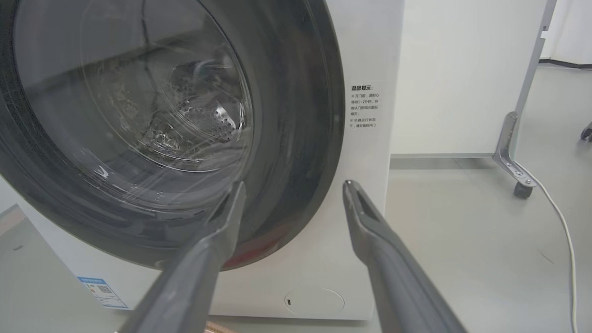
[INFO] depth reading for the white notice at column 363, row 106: 27 cm
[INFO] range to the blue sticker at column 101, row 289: 50 cm
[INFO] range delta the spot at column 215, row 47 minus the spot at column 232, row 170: -6 cm
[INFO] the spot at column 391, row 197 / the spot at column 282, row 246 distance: 60 cm
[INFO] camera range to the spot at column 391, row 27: 24 cm
